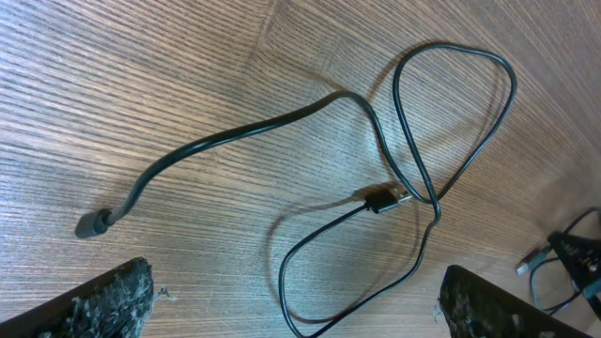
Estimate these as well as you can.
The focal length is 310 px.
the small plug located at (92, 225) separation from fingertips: 4 inches
